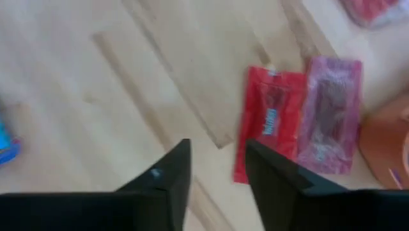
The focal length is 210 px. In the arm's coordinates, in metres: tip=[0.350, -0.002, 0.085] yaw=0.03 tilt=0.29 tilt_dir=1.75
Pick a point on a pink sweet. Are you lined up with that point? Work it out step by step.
Pink sweet: pixel (329, 112)
Going straight down, the gripper lands at: (219, 127)
Offset right in the picture ~ 0.105 m
Offset up in the picture ~ 0.014 m
Picture right, in the arm's axes = (cos(yaw), sin(yaw)) = (cos(0.03), sin(0.03)) = (1.000, 0.030)
Picture up, in the arm's axes = (-sin(yaw), cos(yaw)) = (-0.030, 1.000)
Move = offset right * picture right + offset up * picture up = 0.105 * (1.000, 0.030) + 0.014 * (-0.030, 1.000) = (0.105, 0.017) m
Target = tip + move = (0.350, -0.002) + (0.105, 0.017) = (0.455, 0.015) m
Length of the move = sqrt(0.105**2 + 0.017**2) = 0.106 m
Lined up (within 0.02 m)? 0.106 >= 0.02, so no
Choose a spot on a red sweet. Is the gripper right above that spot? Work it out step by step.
Red sweet: pixel (271, 125)
Going straight down, the gripper lands at: (219, 127)
Offset right in the picture ~ 0.049 m
Offset up in the picture ~ 0.003 m
Picture right, in the arm's axes = (cos(yaw), sin(yaw)) = (cos(0.03), sin(0.03)) = (1.000, 0.030)
Picture up, in the arm's axes = (-sin(yaw), cos(yaw)) = (-0.030, 1.000)
Move = offset right * picture right + offset up * picture up = 0.049 * (1.000, 0.030) + 0.003 * (-0.030, 1.000) = (0.049, 0.004) m
Target = tip + move = (0.350, -0.002) + (0.049, 0.004) = (0.399, 0.002) m
Length of the move = sqrt(0.049**2 + 0.004**2) = 0.049 m
Lined up (within 0.02 m)? 0.049 >= 0.02, so no
